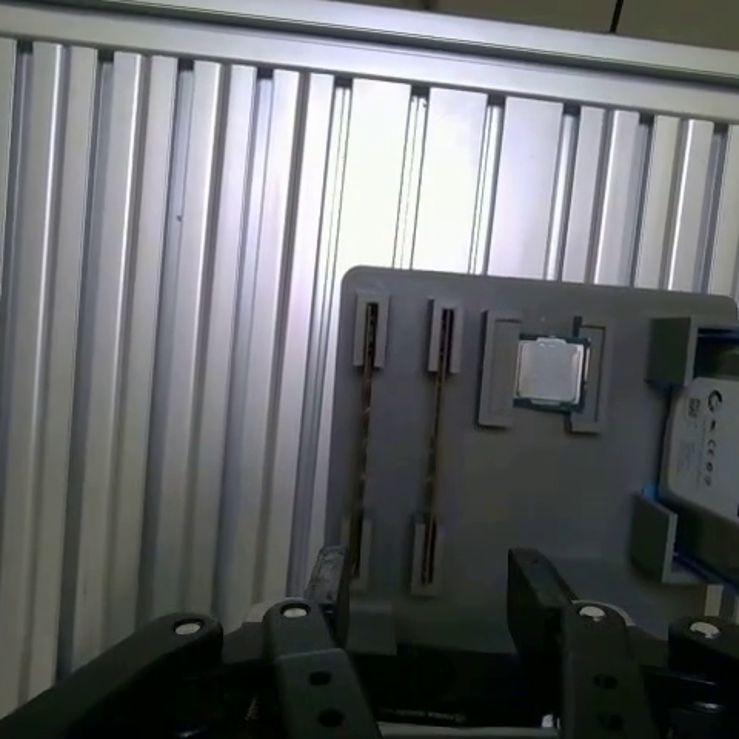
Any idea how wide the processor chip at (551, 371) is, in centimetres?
3.3 centimetres or so.

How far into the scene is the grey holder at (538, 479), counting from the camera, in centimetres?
Roughly 31.4 centimetres.

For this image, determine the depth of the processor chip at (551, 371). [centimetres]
I'd say 30.2 centimetres.

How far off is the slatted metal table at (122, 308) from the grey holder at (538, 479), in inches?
Estimated: 9.0 inches.

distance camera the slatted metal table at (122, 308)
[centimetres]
About 30.8 centimetres.

